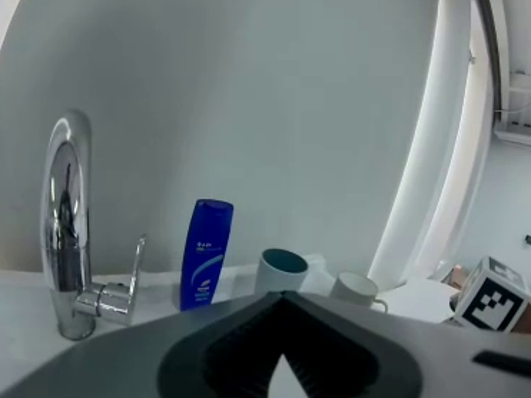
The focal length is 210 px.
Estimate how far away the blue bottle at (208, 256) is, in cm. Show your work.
Actual size ≈ 4.9 cm
Edges: (185, 252), (223, 259)
Apparent size = √((223 − 185)² + (259 − 252)²) = 39 px
Distance = focal length × actual size ÷ apparent size = 210 × 4.9 ÷ 39 = 26.4 cm
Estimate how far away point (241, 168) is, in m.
0.487
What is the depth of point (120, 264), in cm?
37.6
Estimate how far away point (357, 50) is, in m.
0.590
